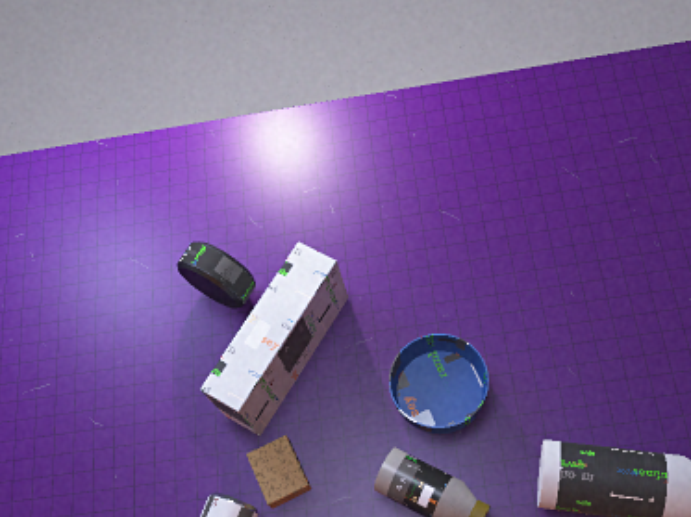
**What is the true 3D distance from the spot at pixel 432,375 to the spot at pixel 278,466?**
187 mm.

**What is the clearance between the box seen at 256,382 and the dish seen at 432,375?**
92 mm.

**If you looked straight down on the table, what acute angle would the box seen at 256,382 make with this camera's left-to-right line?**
59°.

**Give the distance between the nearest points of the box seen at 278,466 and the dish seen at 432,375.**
114 mm.

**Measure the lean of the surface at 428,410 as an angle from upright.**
90°.

